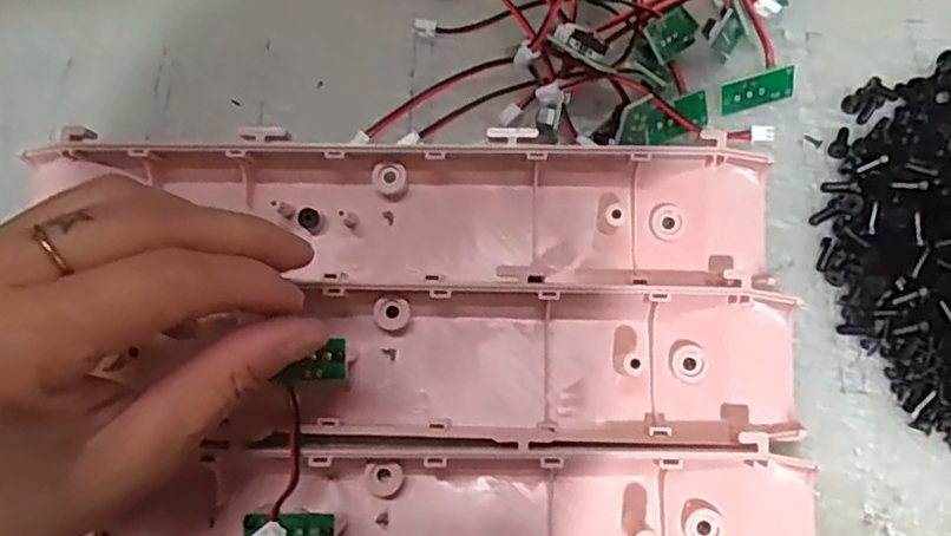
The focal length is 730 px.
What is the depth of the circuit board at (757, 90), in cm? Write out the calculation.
Opposite edges: (719, 101), (794, 79)
Physical size ≈ 3.0 cm
Size in the image = √((794 − 719)² + (101 − 79)²) = 78 px
Distance from the camera = focal length × physical size / size in the image = 730 × 3.0 / 78 = 28.1 cm
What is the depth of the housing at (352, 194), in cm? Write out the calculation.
Opposite edges: (32, 194), (764, 198)
Physical size ≈ 27.7 cm
Size in the image = √((764 − 32)² + (198 − 194)²) = 732 px
Distance from the camera = focal length × physical size / size in the image = 730 × 27.7 / 732 = 27.6 cm
